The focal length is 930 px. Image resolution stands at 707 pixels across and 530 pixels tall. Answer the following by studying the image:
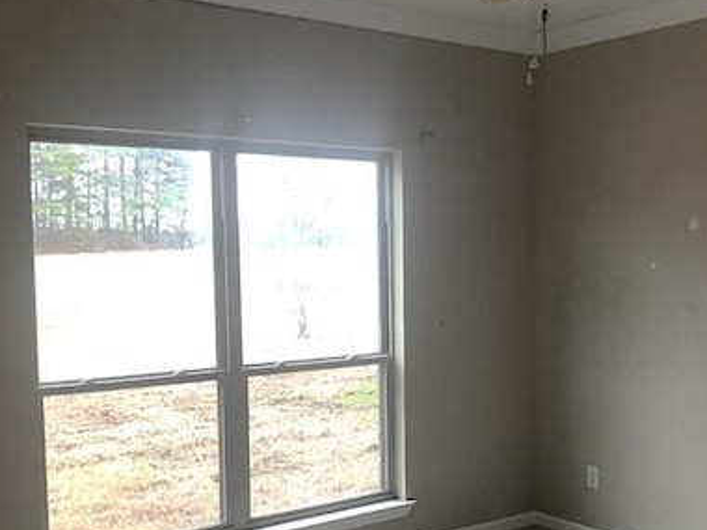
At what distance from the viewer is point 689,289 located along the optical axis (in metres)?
4.10

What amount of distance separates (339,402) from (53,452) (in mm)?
1311

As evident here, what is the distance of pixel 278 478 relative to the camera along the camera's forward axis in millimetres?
4188

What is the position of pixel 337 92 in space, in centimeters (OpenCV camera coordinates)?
(-7, -78, 425)

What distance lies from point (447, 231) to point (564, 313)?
759mm

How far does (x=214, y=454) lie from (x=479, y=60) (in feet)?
7.60

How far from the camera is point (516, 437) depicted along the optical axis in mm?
4843

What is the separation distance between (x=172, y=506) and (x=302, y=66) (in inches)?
77.7

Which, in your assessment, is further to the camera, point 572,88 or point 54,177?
point 572,88

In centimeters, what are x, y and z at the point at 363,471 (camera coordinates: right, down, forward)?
(5, 99, 445)

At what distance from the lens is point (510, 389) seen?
15.8 feet

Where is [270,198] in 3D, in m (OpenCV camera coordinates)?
(-0.36, -0.29, 4.19)

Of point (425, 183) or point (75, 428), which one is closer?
point (75, 428)

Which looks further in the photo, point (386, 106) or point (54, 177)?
point (386, 106)

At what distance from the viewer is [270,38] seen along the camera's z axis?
13.4 feet

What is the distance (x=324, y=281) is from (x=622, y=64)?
1.75 meters

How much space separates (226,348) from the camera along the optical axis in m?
4.04

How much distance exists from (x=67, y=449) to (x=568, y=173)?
269cm

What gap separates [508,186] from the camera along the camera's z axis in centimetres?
481

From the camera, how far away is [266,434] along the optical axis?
4156mm

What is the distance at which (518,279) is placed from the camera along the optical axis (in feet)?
16.0
